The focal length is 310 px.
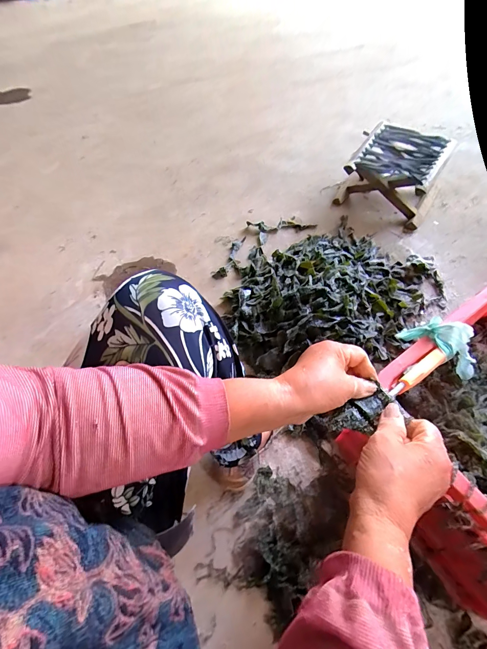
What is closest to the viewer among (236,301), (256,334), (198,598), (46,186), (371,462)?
(371,462)

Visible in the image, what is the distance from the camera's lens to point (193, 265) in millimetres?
852

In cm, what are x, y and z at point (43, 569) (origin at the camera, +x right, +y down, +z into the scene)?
(-10.4, 12.8, 16.0)

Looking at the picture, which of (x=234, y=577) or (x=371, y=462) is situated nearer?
(x=371, y=462)

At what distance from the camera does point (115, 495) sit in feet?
0.930

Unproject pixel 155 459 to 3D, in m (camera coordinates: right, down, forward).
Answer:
(-0.067, 0.103, 0.233)

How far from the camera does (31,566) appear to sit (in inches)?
6.08

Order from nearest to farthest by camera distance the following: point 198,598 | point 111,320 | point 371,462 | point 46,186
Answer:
point 371,462, point 111,320, point 198,598, point 46,186

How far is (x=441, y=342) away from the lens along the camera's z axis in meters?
0.370

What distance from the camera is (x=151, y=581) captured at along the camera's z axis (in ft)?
0.678

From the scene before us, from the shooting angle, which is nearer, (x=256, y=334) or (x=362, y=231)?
(x=256, y=334)

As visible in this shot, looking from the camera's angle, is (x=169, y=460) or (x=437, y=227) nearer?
(x=169, y=460)

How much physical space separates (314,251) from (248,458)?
1.756ft

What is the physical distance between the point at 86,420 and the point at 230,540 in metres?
0.441

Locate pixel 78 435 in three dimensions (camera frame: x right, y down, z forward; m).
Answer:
(-0.115, 0.077, 0.213)

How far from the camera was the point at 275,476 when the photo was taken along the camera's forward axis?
573 millimetres

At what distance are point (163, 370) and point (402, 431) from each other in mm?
220

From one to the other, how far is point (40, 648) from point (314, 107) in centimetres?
157.9

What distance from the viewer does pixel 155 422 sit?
0.752ft

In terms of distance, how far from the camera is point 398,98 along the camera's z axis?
1261mm

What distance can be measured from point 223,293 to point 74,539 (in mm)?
659

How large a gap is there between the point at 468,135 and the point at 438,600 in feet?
4.648

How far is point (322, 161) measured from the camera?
1.080 m
